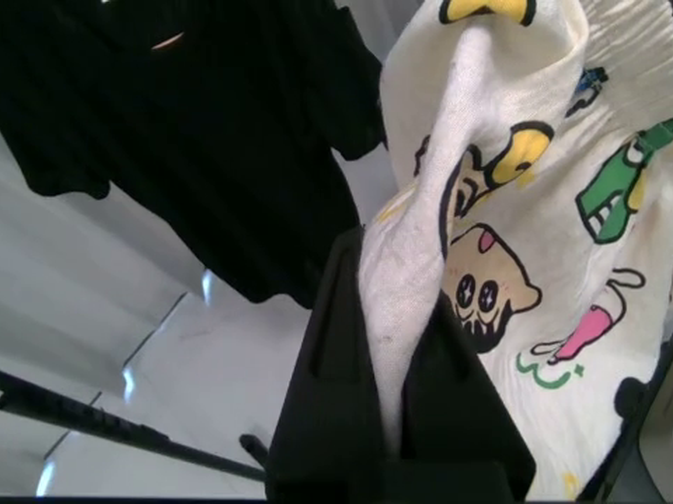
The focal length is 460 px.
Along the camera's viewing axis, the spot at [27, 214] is 1.121 metres out.
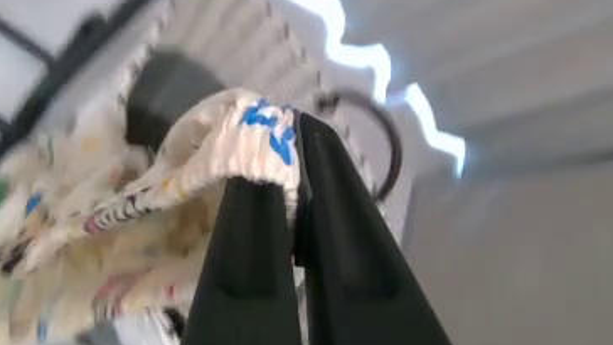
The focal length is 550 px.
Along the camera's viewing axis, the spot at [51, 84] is 0.790 metres out.
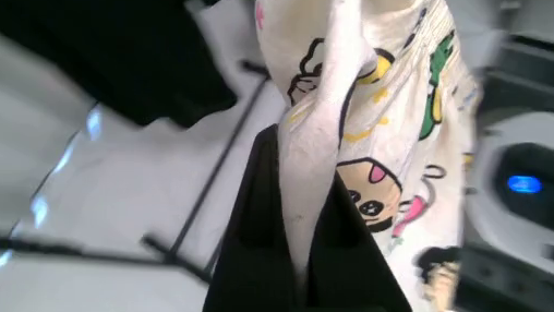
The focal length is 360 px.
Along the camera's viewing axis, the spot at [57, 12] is 0.537 metres out.
